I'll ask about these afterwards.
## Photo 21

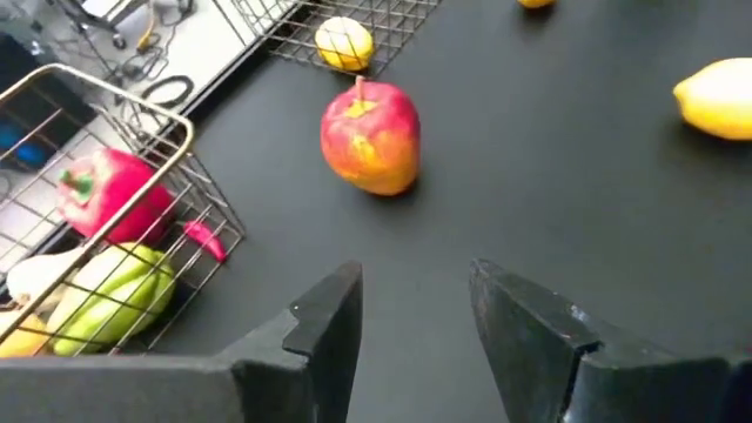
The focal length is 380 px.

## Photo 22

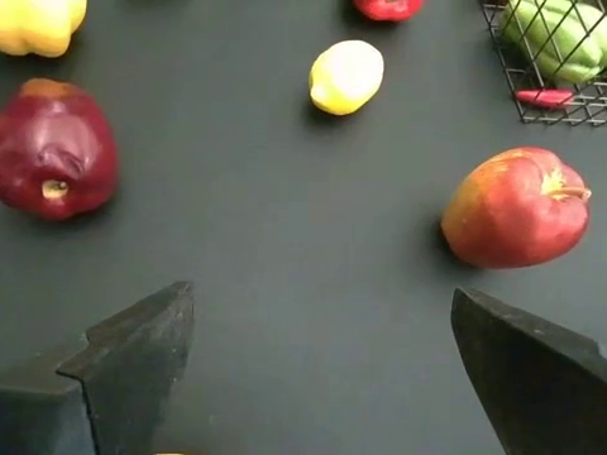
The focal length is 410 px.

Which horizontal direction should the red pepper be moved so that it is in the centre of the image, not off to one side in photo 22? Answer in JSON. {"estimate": "left"}
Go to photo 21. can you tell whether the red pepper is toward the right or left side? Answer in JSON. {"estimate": "left"}
